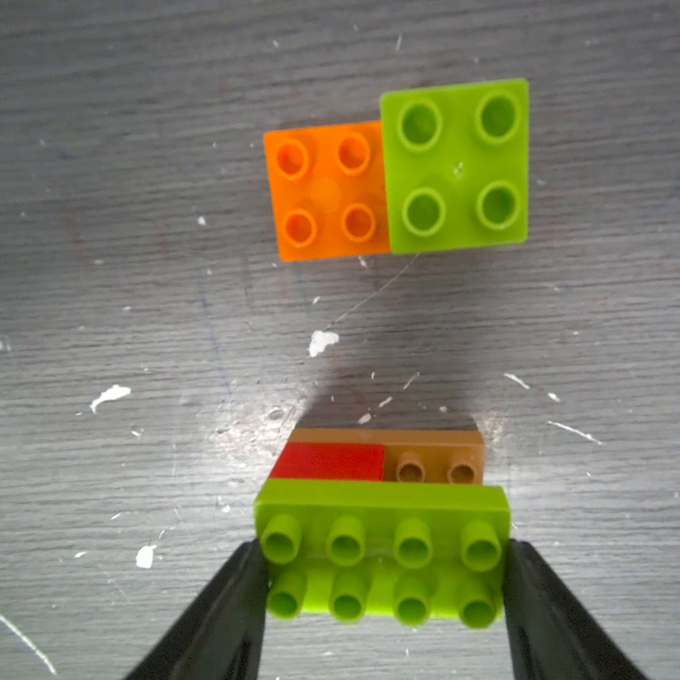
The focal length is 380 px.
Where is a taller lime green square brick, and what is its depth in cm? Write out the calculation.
Pixel: (455, 131)
Opposite edges: (385, 172), (527, 160)
Size in the image = sqrt((527 - 385)^2 + (172 - 160)^2) = 143 px
Actual size ≈ 2.9 cm
Distance = focal length * actual size / size in the image = 380 * 2.9 / 143 = 7.7 cm
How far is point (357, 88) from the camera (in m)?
0.103
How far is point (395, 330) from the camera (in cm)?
11.9
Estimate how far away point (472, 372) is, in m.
0.121
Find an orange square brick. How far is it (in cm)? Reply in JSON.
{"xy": [327, 166], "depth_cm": 9.8}
